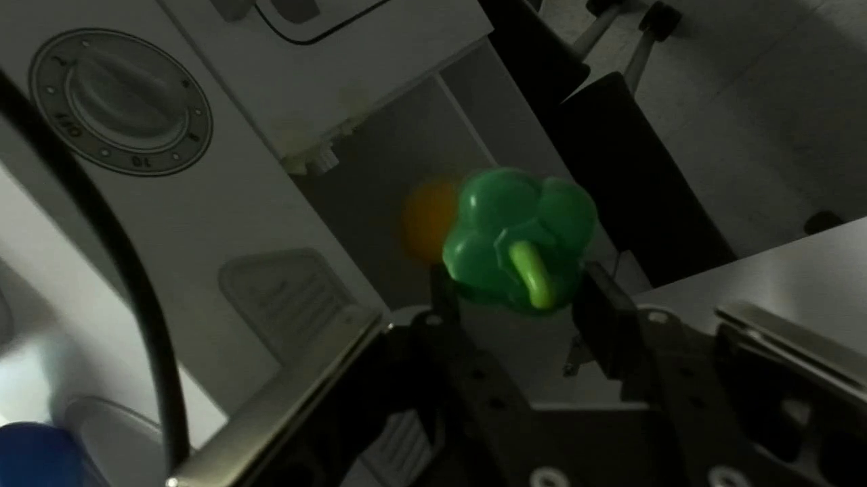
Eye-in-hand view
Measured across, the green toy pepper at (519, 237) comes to 0.040 meters.
